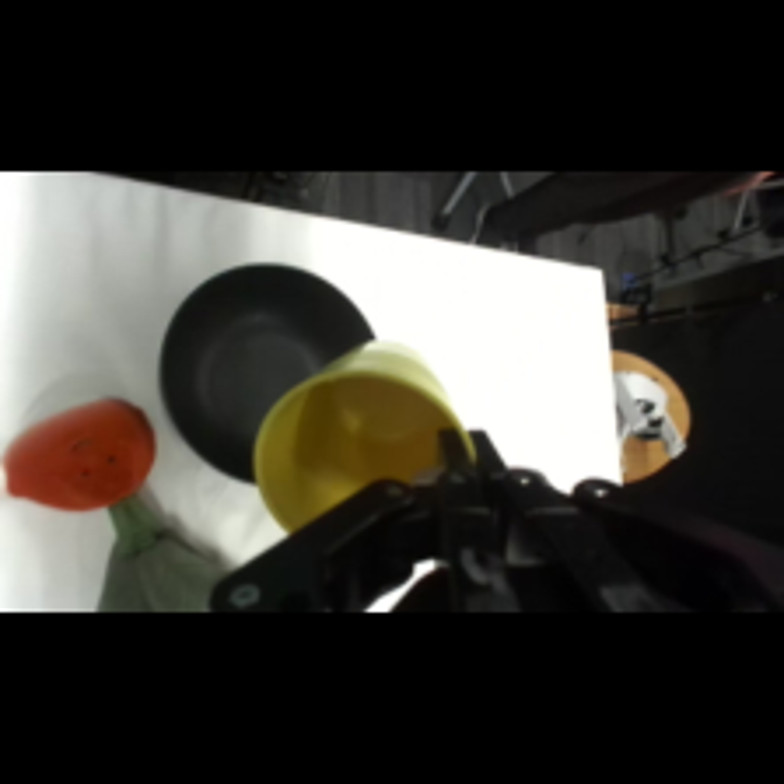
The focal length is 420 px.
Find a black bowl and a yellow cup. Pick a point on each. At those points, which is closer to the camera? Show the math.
Black bowl: at (246, 358), depth ≈ 37.0 cm
Yellow cup: at (358, 439), depth ≈ 21.2 cm
Compare the depths: 21.2 < 37.0
Closer: yellow cup
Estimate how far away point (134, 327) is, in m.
0.33
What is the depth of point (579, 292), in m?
0.62
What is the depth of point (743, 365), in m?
1.26
